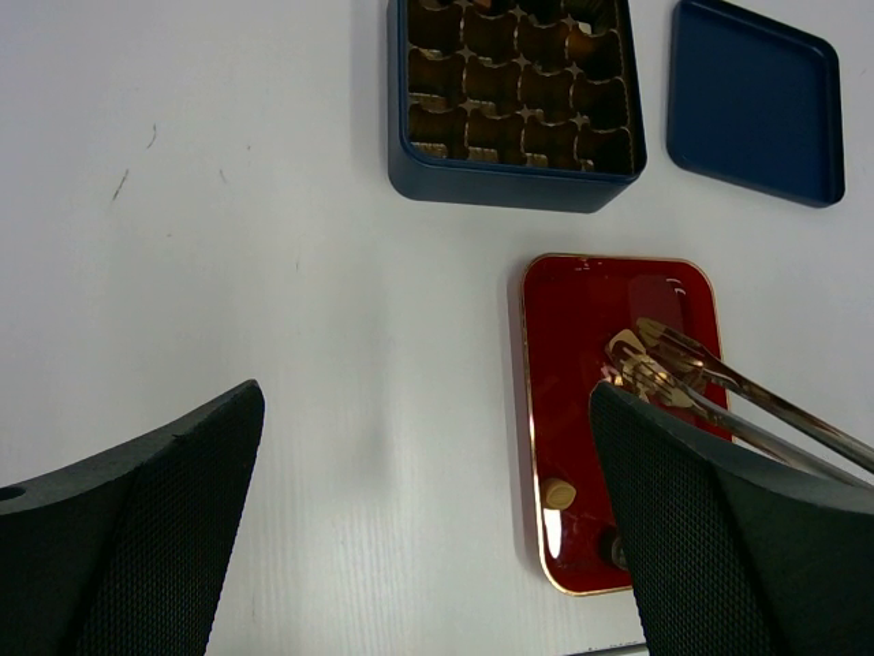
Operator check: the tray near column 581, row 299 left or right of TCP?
right
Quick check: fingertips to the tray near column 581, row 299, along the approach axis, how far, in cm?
roughly 20.2 cm
